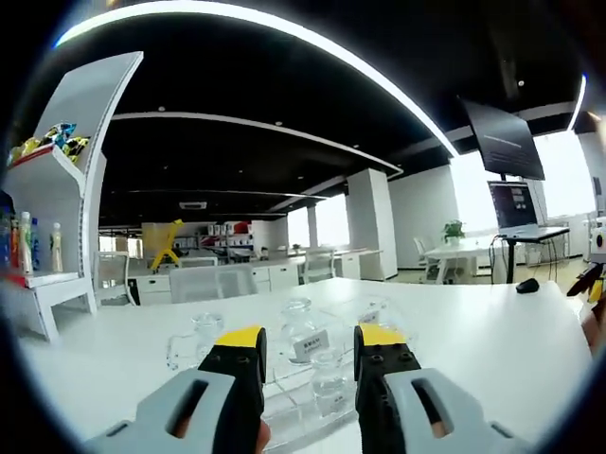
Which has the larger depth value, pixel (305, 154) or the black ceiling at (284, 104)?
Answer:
pixel (305, 154)
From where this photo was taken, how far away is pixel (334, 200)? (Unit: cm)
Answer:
574 centimeters
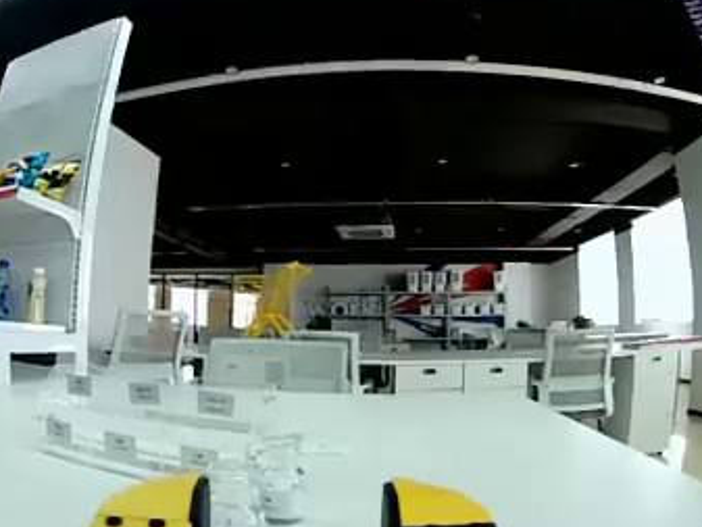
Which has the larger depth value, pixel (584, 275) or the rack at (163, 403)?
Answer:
pixel (584, 275)
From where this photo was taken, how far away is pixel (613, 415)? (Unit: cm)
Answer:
246 centimeters
